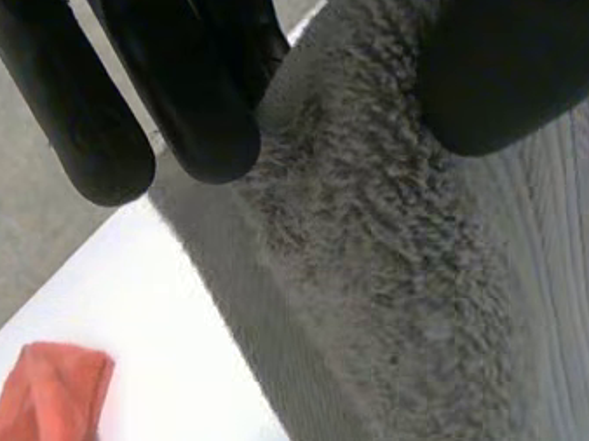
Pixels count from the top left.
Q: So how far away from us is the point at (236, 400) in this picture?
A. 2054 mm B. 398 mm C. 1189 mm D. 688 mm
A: B
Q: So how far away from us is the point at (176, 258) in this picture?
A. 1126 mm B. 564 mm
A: B
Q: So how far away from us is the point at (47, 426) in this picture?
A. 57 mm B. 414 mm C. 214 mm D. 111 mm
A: B
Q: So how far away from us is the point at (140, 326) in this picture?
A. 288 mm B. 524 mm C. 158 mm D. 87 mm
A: B
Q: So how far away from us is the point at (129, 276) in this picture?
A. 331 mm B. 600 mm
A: B
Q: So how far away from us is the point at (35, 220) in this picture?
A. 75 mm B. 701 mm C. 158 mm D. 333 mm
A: B
